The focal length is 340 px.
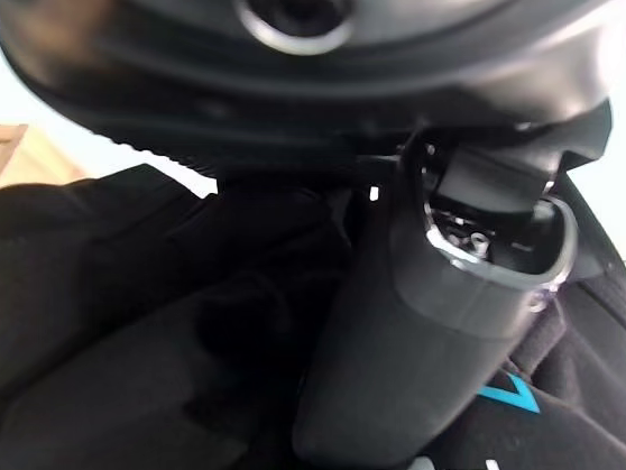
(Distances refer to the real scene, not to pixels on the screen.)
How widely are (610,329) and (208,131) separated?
13.2 centimetres

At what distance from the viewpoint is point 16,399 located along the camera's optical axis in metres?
0.074

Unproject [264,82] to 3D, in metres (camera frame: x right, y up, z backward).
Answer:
(-0.007, 0.021, -0.048)

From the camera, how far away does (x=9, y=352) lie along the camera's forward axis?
0.267ft

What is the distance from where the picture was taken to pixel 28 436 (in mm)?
69

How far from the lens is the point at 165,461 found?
0.066m

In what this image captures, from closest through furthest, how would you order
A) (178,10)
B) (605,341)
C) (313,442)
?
1. (178,10)
2. (313,442)
3. (605,341)

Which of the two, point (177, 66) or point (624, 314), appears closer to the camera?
point (177, 66)

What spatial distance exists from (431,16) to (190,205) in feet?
0.310

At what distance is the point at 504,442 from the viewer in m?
0.065

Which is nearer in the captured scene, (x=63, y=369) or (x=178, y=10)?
(x=178, y=10)

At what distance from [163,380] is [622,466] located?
0.099 m

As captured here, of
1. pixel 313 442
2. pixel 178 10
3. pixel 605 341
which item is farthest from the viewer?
pixel 605 341

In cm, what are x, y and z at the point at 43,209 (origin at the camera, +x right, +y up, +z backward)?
(-9.1, 0.9, -12.1)

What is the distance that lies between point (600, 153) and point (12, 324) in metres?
0.137

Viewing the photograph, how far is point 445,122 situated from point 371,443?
0.186 ft

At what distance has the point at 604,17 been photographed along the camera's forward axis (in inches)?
1.70

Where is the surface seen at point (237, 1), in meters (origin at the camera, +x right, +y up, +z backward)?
(-0.008, 0.025, -0.039)

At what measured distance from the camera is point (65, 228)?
0.110 m

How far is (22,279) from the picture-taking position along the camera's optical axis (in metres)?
0.099

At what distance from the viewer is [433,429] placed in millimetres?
59

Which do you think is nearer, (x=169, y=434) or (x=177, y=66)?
(x=177, y=66)

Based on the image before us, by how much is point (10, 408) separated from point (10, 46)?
0.070 meters
